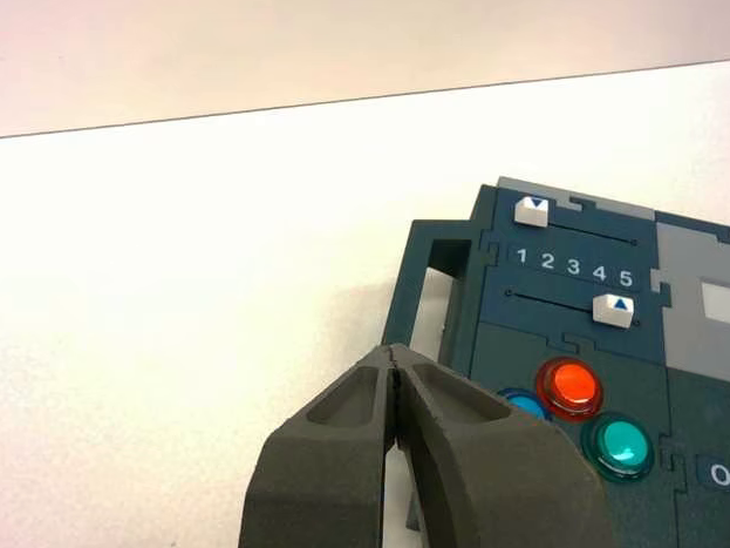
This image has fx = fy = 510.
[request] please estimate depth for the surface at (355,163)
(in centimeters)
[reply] 44.5 centimetres
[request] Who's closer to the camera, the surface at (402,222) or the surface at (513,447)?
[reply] the surface at (513,447)
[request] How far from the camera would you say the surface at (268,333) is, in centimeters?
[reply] 36.1 centimetres
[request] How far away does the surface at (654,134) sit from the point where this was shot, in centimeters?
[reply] 47.0 centimetres
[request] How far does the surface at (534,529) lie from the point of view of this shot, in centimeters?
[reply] 6.9 centimetres
